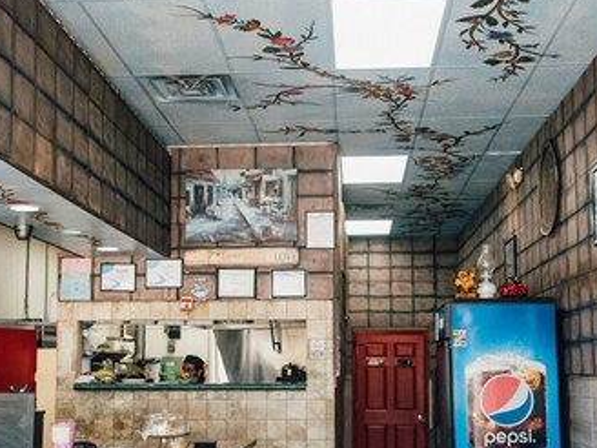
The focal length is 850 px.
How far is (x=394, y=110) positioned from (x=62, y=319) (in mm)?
3317

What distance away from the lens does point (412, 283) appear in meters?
11.9

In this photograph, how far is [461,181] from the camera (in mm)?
8596

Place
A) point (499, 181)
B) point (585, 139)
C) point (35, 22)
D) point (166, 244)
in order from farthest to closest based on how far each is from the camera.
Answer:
point (499, 181)
point (166, 244)
point (585, 139)
point (35, 22)

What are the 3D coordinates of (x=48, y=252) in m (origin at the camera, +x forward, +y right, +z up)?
(11.56, -3.42, -0.39)

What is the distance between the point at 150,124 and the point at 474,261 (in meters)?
5.02

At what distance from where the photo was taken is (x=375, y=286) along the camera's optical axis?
11993 mm

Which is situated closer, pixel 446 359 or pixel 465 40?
pixel 465 40

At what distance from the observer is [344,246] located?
1010 centimetres

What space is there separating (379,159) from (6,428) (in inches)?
178

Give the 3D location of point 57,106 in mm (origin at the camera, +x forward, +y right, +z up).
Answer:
(4688, -1330, 645)

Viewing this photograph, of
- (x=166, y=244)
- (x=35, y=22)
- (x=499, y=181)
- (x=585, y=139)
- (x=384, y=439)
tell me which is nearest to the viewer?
(x=35, y=22)

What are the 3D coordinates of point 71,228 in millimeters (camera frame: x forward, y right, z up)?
(5859, -1570, -34)

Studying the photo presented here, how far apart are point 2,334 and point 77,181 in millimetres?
4259

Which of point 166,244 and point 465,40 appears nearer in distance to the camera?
point 465,40

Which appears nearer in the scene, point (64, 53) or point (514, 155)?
point (64, 53)

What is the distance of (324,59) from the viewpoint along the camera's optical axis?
5.24 m

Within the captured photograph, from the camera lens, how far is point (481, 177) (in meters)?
8.44

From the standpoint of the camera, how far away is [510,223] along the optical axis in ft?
26.1

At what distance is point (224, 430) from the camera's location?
6913 mm

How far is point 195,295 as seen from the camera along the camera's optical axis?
7.10 metres

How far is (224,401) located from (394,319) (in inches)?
208

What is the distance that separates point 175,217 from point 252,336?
9.49ft
